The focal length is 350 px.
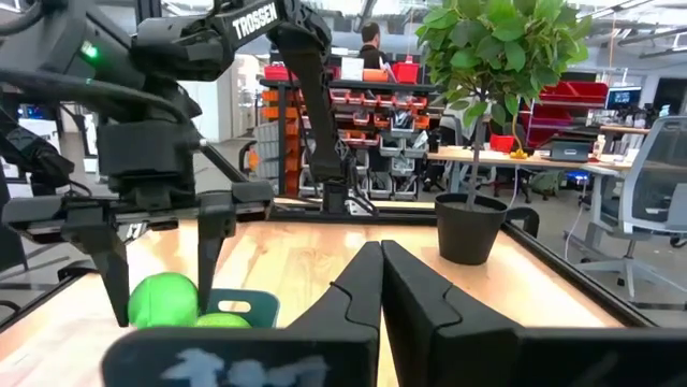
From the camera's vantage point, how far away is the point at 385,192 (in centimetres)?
235.7

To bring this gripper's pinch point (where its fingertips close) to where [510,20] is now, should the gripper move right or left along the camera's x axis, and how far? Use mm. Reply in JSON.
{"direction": "right", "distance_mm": 186}

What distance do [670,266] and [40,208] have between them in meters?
3.376

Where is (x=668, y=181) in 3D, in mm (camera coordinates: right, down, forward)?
(1662, -72, 1774)

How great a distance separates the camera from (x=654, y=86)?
4260 millimetres

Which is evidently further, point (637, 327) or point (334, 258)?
point (334, 258)

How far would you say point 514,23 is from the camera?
41.0 cm

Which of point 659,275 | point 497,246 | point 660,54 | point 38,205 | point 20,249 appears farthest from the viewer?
point 660,54

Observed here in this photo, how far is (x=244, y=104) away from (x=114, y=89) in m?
4.854

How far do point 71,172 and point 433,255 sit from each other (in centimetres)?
74.5

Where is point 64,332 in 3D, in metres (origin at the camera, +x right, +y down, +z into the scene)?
(-0.285, 0.140, 0.350)

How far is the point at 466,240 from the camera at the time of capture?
1.820ft

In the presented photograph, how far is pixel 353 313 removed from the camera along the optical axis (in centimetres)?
6.1

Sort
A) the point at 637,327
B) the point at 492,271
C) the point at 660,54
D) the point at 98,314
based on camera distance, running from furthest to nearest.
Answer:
1. the point at 660,54
2. the point at 492,271
3. the point at 637,327
4. the point at 98,314

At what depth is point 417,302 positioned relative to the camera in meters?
0.067

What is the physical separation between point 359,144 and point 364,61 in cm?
65.5

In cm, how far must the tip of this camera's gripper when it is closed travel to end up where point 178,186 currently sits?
21.8

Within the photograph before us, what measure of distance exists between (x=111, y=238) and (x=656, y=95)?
5638mm

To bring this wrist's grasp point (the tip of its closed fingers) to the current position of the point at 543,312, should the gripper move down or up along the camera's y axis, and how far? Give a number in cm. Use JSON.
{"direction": "down", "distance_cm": 13.3}

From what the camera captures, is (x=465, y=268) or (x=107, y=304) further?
(x=465, y=268)

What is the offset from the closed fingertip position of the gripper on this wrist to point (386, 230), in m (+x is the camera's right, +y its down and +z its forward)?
(0.075, 0.054, 0.599)

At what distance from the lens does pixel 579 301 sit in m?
0.477

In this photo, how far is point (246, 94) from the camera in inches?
187.97

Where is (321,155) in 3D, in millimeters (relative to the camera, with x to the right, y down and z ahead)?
(-46, -78, 684)

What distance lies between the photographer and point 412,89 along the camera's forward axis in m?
2.164

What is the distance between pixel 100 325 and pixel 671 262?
337.7 cm

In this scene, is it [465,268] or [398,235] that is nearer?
[465,268]
